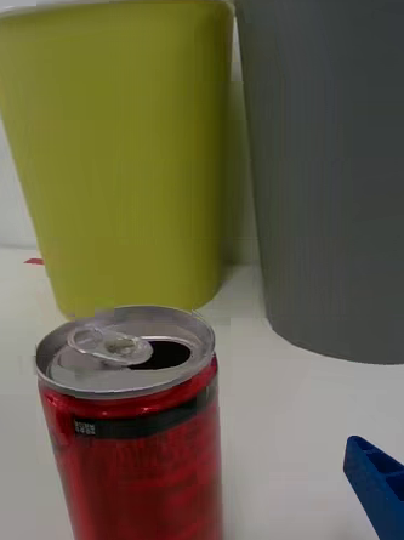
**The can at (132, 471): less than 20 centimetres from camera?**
Yes.

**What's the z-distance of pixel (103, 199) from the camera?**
35.2 centimetres.

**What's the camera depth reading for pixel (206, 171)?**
38.0 centimetres.

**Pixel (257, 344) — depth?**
35.4 centimetres.

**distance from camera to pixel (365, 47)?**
24.9 centimetres.

